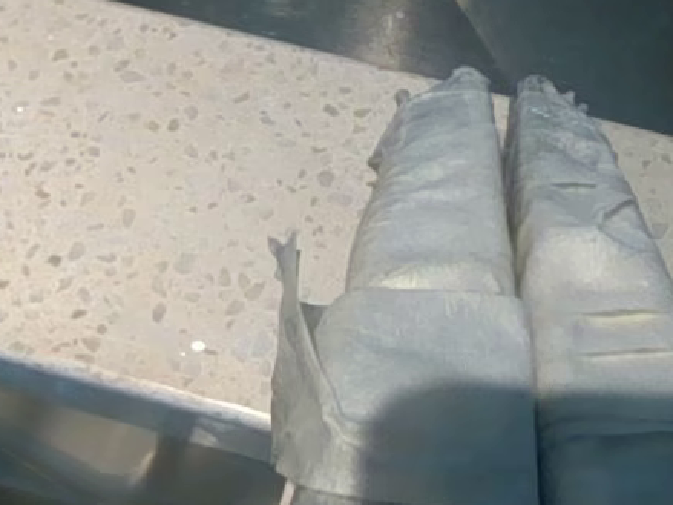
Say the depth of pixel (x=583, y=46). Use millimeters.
Pixel (x=583, y=46) sits about 510 mm away.

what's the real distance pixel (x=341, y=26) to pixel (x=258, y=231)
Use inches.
Roughly 11.9 in in a straight line.

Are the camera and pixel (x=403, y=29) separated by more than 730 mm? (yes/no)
no

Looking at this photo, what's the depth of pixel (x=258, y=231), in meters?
I'd estimate 0.242 m.

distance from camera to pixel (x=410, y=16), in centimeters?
Pixel (x=410, y=16) sits about 52.3 cm away.

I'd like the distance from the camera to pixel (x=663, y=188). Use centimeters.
Roughly 24.8 cm.

